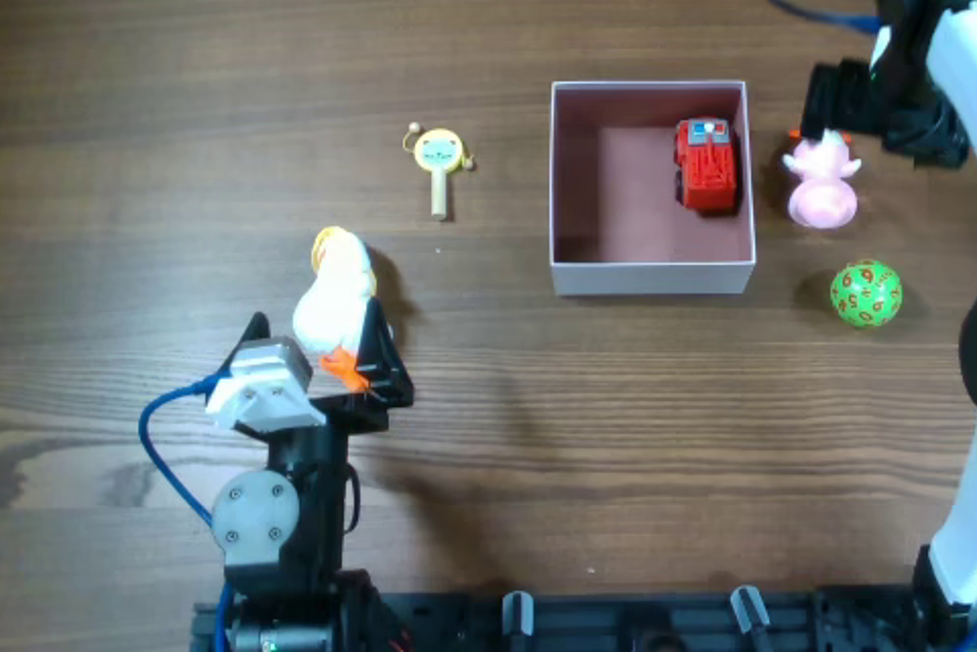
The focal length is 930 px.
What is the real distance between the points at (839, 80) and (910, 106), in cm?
7.8
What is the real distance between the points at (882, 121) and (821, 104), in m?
0.062
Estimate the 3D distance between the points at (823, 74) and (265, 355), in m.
0.529
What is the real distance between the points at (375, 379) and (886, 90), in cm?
45.4
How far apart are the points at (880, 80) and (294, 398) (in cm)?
51.5
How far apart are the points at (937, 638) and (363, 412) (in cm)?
46.4
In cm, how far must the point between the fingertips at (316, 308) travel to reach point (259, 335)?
5.2
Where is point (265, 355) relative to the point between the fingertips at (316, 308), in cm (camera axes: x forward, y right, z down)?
0.5, -4.3, 3.8
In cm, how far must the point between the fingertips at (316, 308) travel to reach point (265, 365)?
6.3
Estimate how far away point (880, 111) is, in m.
0.755
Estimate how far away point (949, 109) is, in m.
0.780
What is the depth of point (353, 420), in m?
0.706
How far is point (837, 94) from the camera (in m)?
0.785
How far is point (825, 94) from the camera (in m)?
0.808
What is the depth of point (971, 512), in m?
0.634
